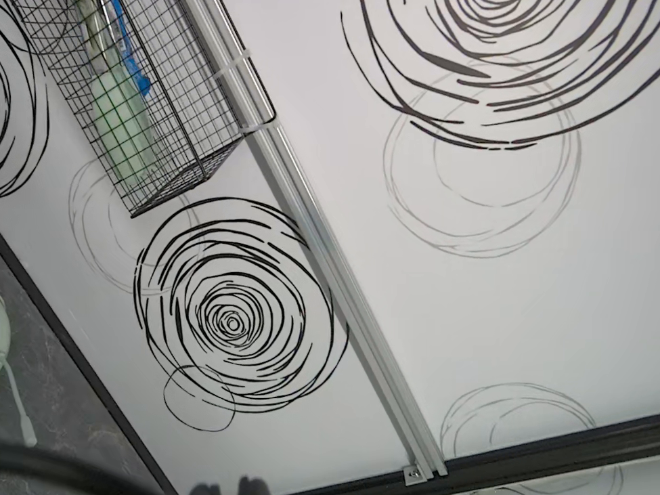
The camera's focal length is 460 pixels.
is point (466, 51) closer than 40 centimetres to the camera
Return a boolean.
false

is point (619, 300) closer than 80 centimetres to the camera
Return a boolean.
true

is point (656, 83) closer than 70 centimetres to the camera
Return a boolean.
true

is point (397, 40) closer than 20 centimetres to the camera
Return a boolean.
false

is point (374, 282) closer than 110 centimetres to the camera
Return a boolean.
true

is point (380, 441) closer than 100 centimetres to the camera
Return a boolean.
true

